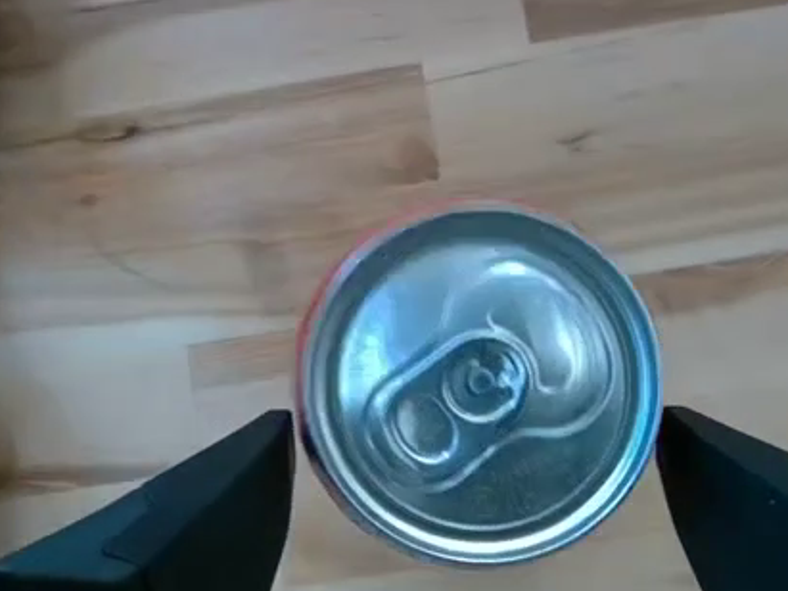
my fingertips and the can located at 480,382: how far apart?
12 millimeters
